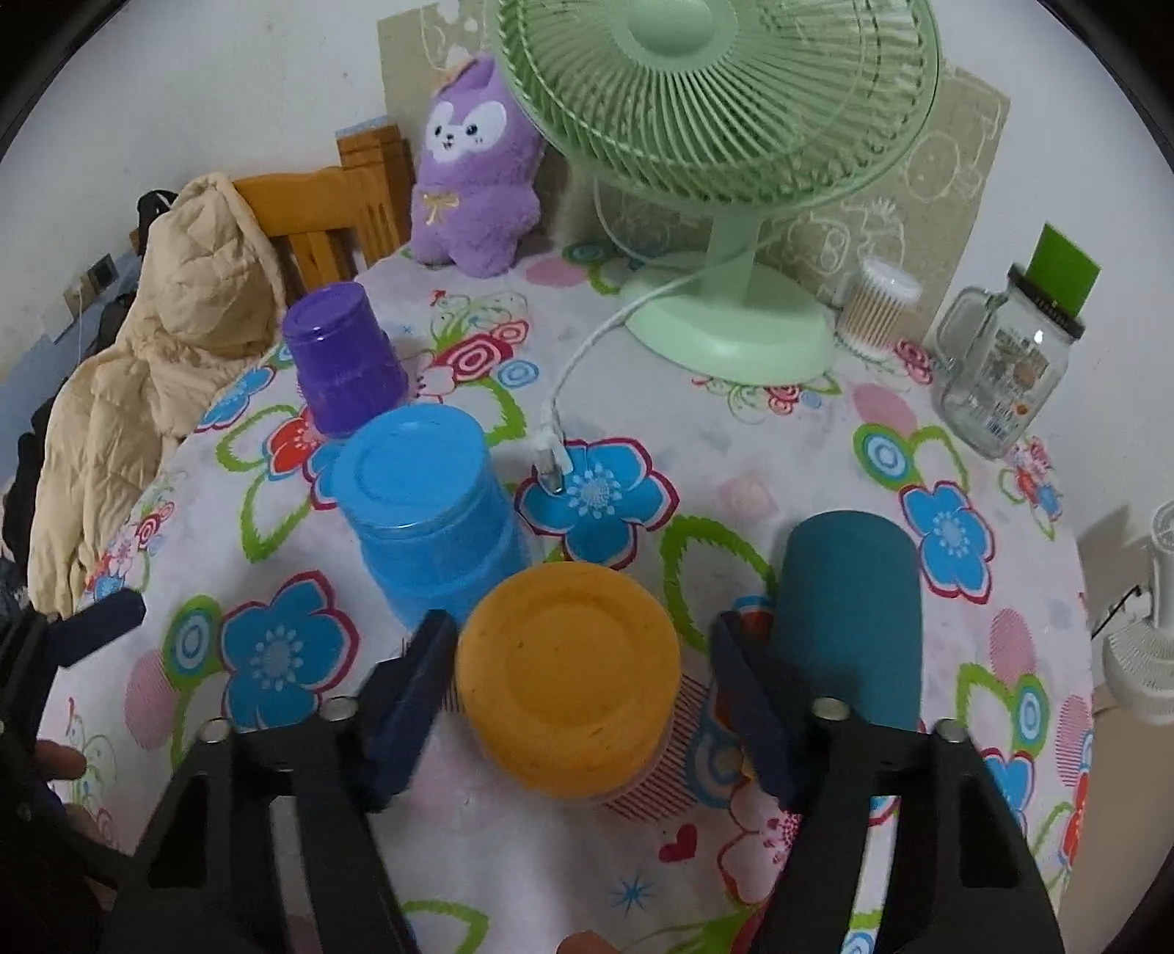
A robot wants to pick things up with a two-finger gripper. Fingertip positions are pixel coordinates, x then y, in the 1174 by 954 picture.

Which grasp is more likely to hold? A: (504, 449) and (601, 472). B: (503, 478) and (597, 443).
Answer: A

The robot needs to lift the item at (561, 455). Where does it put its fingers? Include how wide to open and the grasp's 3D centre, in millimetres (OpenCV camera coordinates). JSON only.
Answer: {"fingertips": [[520, 437], [581, 484]], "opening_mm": 47, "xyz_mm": [-18, -22, 233]}

